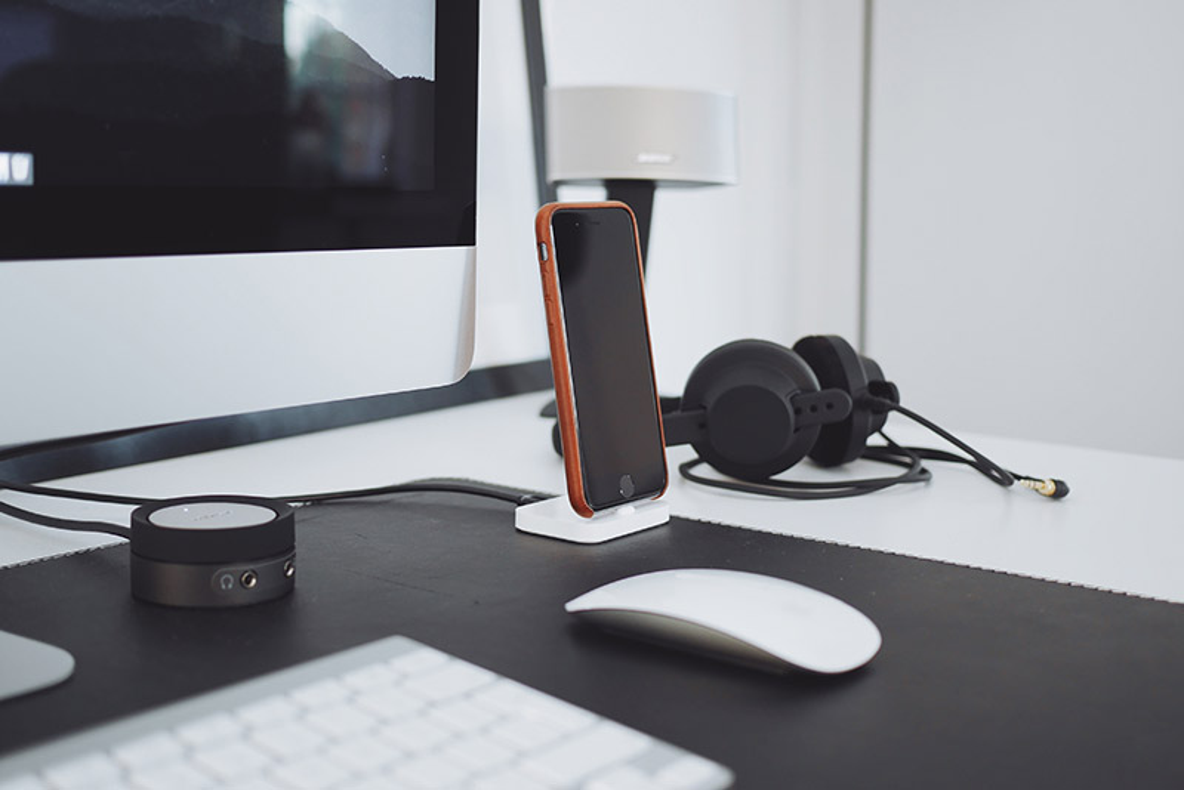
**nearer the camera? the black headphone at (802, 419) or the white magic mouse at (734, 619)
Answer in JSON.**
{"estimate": "white magic mouse"}

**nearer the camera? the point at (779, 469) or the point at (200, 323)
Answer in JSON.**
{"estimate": "point at (200, 323)"}

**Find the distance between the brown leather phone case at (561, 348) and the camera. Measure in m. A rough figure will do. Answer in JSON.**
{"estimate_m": 0.79}

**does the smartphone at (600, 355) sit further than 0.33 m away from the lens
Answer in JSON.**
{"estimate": true}

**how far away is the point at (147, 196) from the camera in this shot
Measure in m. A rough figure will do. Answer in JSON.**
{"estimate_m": 0.70}

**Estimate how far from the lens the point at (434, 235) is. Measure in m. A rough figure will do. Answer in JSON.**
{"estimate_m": 0.79}

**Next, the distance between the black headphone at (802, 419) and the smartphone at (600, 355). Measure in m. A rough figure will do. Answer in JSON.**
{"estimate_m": 0.15}

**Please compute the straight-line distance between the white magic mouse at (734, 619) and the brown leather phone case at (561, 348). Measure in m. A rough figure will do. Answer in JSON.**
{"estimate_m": 0.18}

